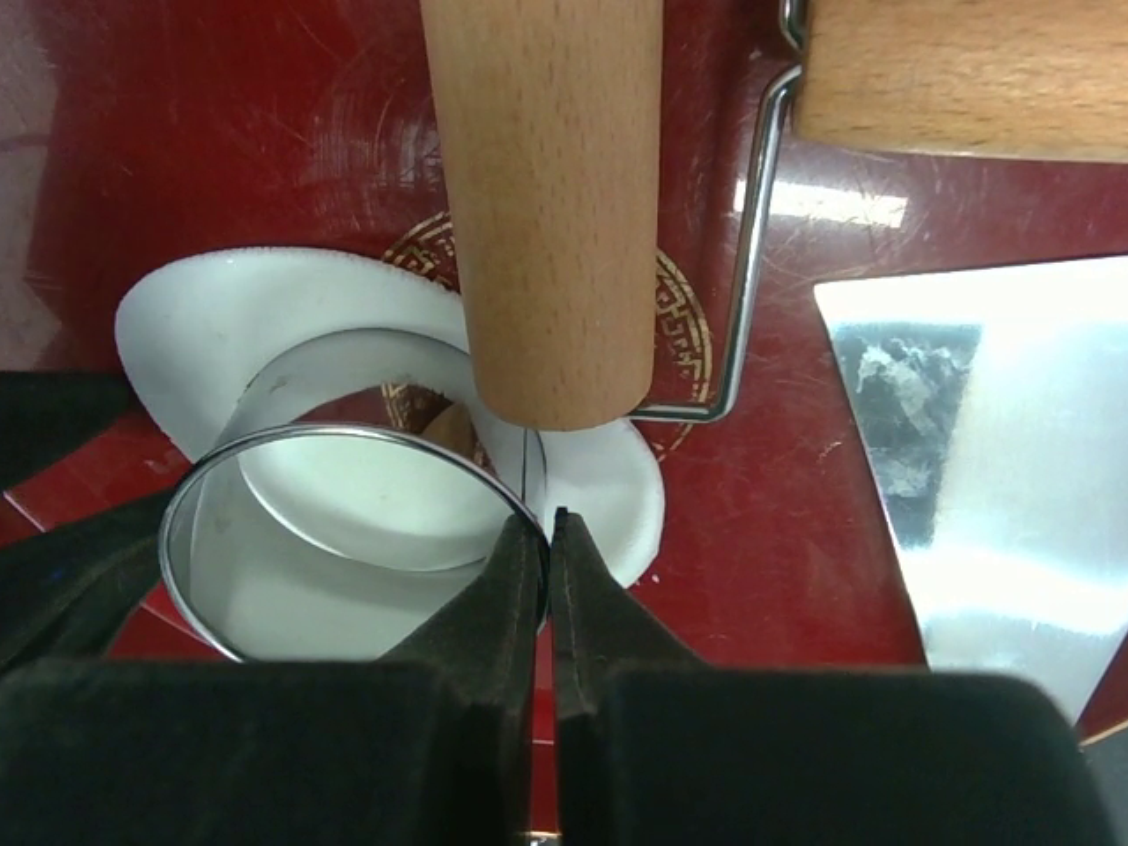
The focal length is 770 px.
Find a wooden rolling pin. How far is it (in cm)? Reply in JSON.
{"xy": [541, 62], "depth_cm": 8.8}
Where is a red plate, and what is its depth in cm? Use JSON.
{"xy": [64, 141], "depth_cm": 13.1}
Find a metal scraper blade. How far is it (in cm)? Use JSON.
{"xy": [1061, 383], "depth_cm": 14.0}
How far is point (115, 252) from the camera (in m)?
0.14
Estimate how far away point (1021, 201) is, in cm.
12.2
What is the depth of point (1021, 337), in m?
0.14
